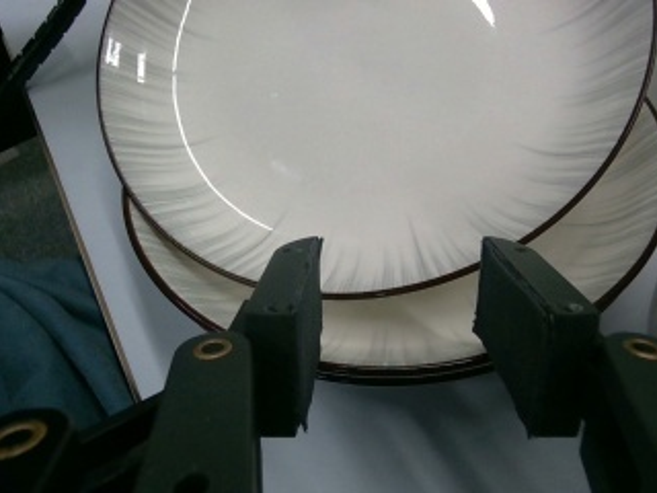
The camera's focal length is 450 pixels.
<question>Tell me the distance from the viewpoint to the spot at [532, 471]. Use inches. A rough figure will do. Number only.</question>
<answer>5</answer>
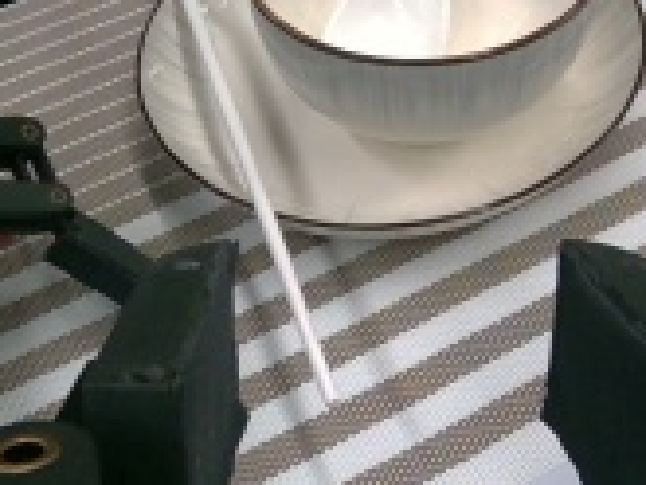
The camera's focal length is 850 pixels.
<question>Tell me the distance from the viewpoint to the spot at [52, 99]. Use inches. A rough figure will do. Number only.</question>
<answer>14</answer>
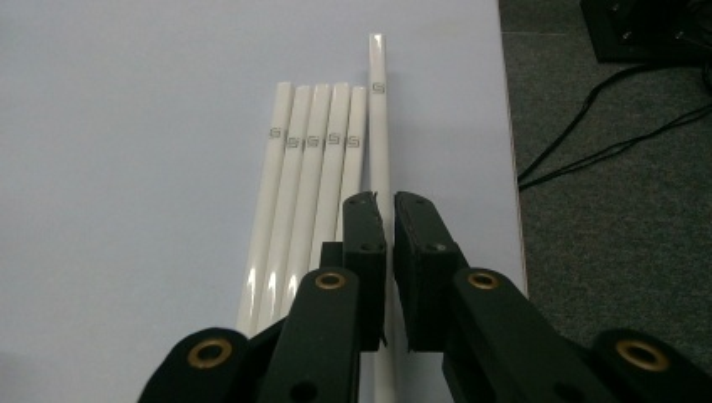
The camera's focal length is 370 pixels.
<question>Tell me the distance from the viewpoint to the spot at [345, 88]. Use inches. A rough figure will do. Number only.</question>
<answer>6</answer>
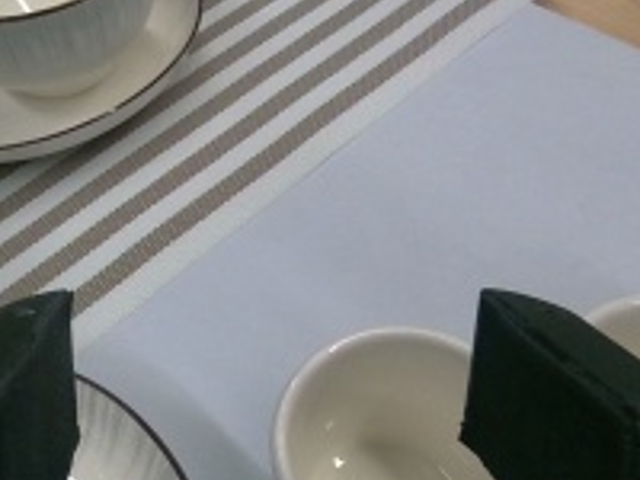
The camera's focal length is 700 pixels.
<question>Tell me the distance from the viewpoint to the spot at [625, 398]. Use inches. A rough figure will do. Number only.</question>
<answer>3</answer>
